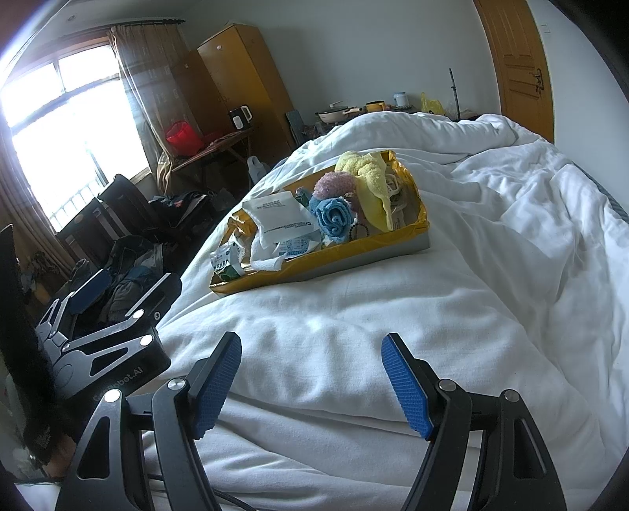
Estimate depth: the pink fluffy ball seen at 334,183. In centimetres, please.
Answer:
24.7 centimetres
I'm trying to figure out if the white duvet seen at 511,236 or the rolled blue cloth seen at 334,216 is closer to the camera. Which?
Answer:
the rolled blue cloth
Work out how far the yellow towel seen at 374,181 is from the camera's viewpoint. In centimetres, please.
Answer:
23.5 centimetres
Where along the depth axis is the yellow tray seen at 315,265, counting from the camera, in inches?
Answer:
10.3 inches
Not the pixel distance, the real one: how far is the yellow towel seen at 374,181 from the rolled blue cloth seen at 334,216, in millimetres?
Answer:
59 millimetres
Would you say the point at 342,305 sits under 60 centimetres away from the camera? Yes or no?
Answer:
yes
